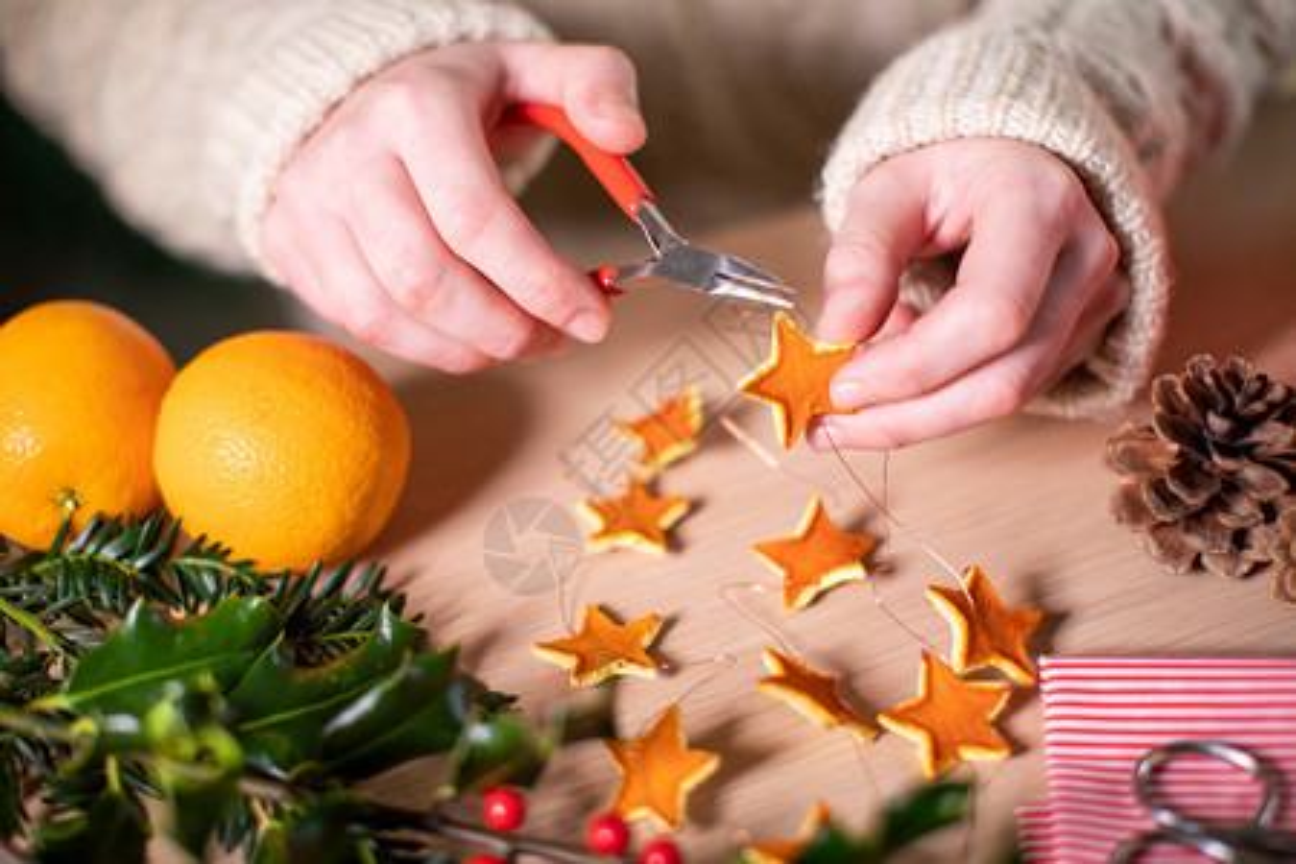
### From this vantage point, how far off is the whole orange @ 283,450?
Around 46.8 cm

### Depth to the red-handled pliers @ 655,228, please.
Around 48.2 cm

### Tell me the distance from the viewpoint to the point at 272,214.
Around 54.3 cm

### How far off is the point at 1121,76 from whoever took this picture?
Around 54.3 cm

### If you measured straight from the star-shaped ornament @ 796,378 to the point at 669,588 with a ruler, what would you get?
Around 7.5 cm

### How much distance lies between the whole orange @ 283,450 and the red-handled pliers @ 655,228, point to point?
Around 12.7 cm

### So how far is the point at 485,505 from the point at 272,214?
Around 12.3 cm

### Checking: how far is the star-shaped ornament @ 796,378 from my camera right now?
Around 46.8 cm

